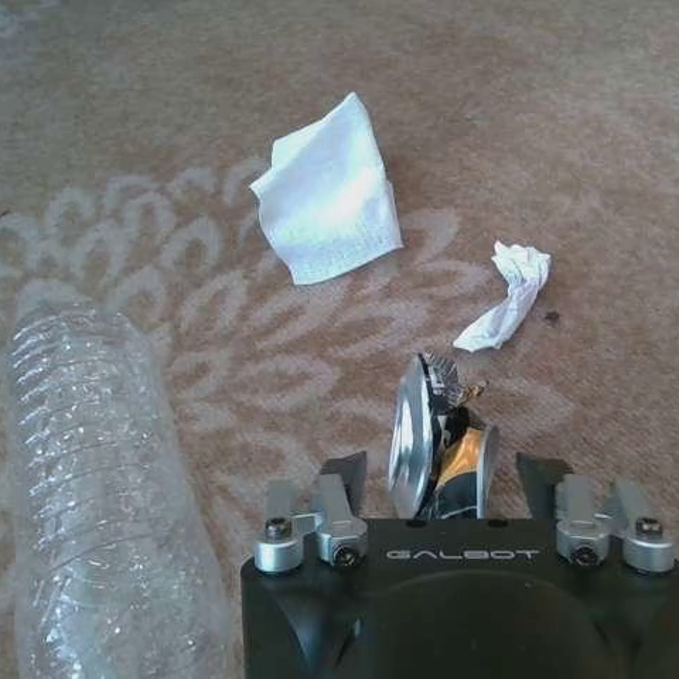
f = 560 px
Width across the white tissue @ (327, 201), please.
A) 5.6 cm B) 8.1 cm
-> B
How far away does the white tissue @ (327, 201) sit from the point where this was shot?
A) 15.9 cm B) 33.1 cm
-> B
